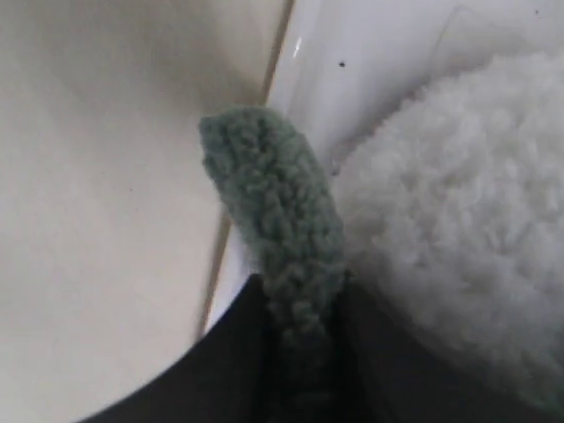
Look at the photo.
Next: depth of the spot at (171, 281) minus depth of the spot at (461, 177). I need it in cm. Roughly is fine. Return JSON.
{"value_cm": 7}
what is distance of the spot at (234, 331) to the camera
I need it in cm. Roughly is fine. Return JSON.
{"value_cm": 9}
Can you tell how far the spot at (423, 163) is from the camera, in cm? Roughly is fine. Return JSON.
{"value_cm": 13}
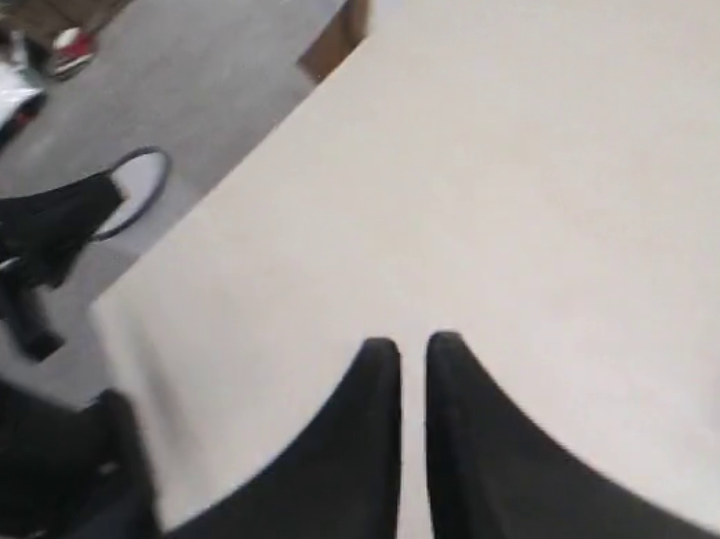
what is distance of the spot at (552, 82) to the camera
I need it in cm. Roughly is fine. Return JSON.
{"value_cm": 55}
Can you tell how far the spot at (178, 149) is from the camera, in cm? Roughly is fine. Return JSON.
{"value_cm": 244}
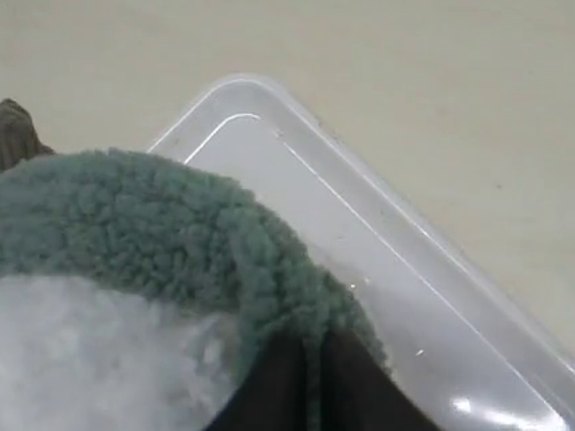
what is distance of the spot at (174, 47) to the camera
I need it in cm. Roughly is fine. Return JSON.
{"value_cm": 36}
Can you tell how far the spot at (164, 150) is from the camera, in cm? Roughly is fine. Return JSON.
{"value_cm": 35}
